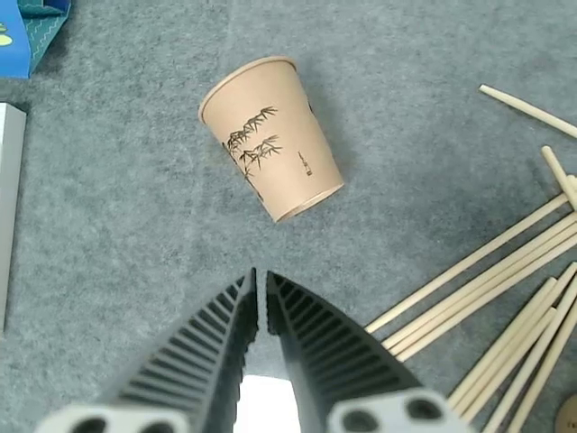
Q: Width of the paper cup at (x=270, y=135) please.
A: 6cm
Q: How long is the paper cup at (x=270, y=135), measured along its longest visible side?
A: 11cm
Q: Tell me: the paper cup at (x=270, y=135) or the blue box at (x=23, y=31), which is nearer the camera?
A: The paper cup
